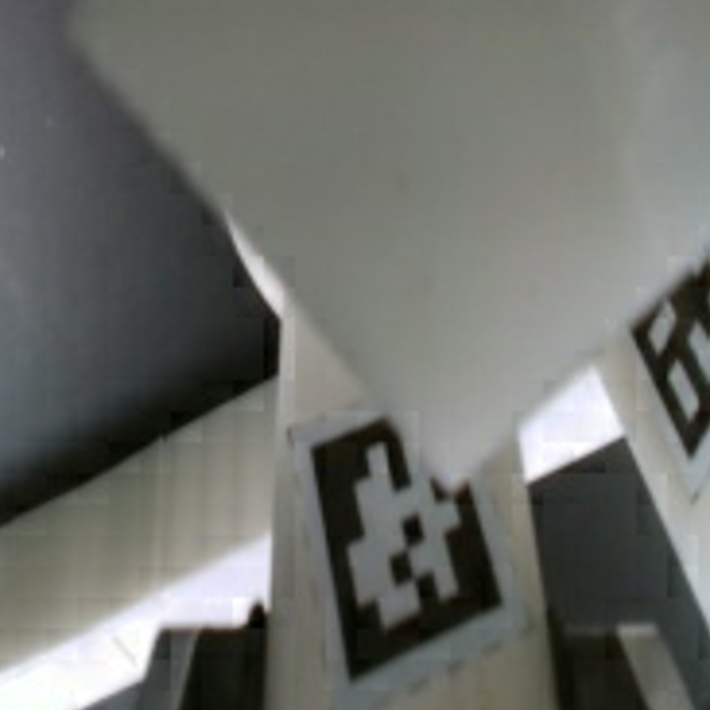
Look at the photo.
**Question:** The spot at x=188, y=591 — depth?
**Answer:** 16.7 cm

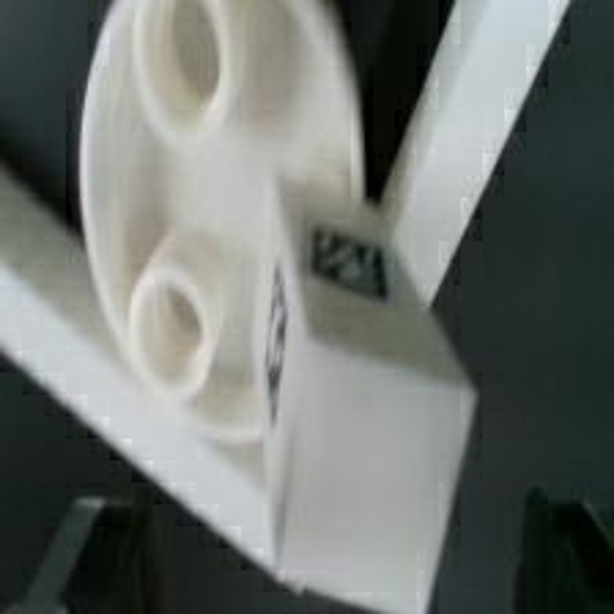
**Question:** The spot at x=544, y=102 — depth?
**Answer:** 16.5 cm

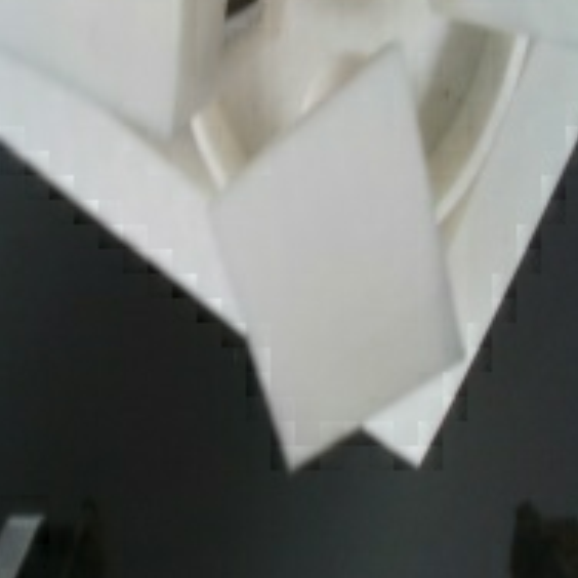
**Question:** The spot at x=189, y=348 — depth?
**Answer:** 20.4 cm

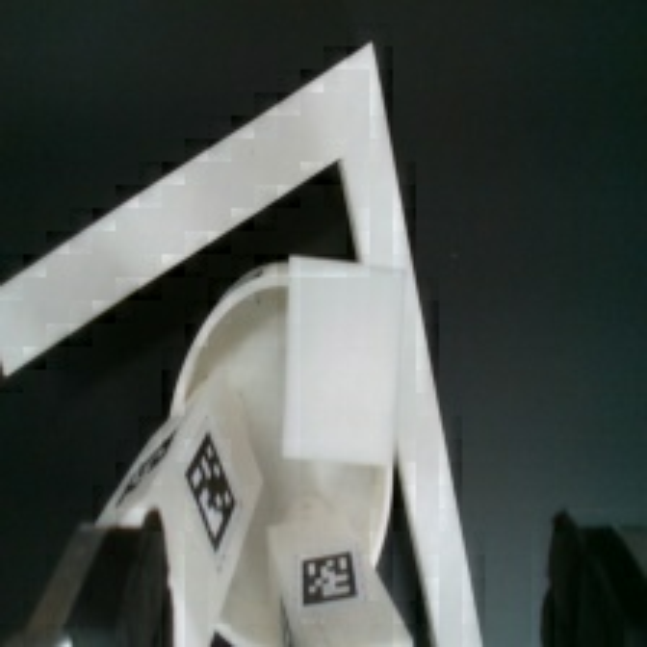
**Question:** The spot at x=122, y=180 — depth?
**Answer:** 21.7 cm

